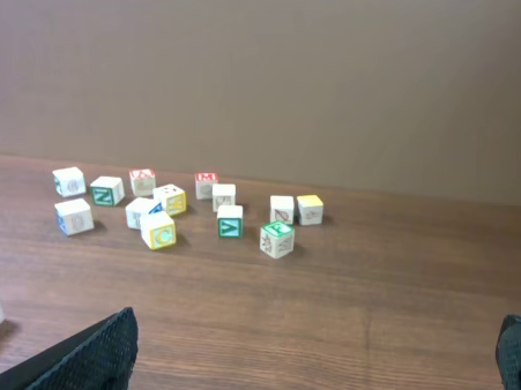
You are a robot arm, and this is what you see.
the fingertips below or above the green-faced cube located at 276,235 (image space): below
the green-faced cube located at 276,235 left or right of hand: left
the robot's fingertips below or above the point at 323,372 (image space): above
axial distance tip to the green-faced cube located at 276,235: 29.8 cm
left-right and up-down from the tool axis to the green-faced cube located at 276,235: left: 4.8 cm, down: 14.9 cm
